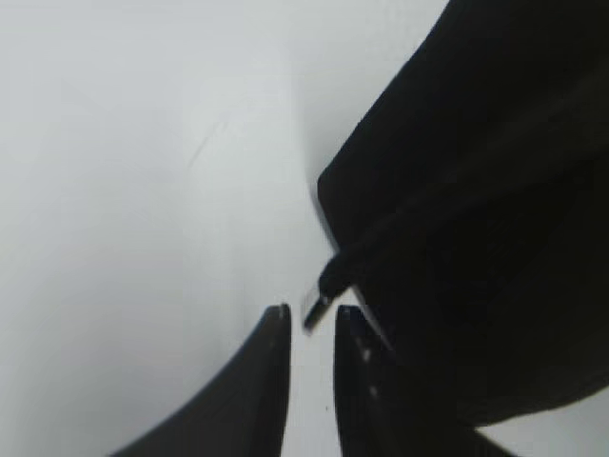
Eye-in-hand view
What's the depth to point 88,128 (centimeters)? 26.9cm
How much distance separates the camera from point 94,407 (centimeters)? 20.0cm
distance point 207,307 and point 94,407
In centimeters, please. 6.2cm
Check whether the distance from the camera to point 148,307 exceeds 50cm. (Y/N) N
